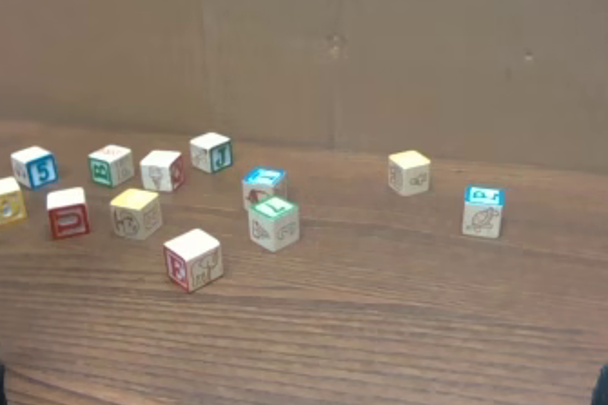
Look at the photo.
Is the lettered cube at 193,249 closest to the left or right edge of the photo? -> left
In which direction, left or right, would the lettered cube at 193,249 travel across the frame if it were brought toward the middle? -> right
